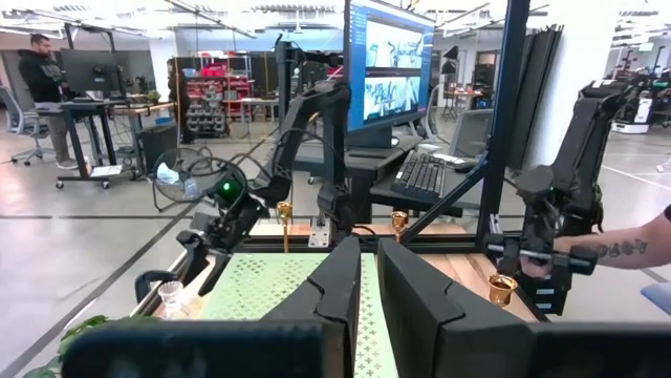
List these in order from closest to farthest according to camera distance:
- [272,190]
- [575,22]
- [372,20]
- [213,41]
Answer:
[272,190] < [372,20] < [575,22] < [213,41]

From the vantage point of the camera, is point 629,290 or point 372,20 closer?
point 372,20

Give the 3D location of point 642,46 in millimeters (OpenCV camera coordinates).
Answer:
(3530, -1692, 3911)

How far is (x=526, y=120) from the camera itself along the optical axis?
2951 mm

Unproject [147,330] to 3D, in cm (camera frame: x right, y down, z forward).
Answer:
(-2.0, 1.5, 3.6)

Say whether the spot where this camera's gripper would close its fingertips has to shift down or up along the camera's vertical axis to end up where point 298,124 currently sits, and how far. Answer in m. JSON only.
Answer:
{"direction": "up", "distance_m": 0.153}

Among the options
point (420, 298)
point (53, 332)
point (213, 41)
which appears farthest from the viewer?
point (213, 41)

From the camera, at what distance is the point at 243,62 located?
4336 mm

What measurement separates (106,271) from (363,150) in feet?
5.922

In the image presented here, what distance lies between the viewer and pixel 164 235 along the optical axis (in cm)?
239.1

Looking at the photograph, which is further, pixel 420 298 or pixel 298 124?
pixel 298 124

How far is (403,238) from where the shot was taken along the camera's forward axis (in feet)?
2.610

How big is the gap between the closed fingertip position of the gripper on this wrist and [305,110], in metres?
0.604

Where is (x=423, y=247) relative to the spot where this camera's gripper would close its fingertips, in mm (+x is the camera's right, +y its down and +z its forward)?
(189, 110, 689)

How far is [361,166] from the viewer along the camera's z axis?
0.993 meters

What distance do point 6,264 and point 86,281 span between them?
0.644 metres

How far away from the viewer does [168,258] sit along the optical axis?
2128 mm

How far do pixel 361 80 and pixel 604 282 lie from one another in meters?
1.793

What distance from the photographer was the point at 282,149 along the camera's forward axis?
65.6 centimetres

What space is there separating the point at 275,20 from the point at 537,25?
294.6 centimetres

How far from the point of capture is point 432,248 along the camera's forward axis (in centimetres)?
79.4

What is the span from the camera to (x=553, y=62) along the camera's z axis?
2738 mm

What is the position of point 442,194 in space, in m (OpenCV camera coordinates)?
(0.271, 0.006, 0.881)

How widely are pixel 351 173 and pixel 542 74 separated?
2.582 meters

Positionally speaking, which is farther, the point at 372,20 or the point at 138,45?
the point at 138,45

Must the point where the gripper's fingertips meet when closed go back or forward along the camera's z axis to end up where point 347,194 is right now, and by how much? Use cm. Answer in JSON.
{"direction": "forward", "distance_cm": 67.2}

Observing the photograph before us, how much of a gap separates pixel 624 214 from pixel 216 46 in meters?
4.613
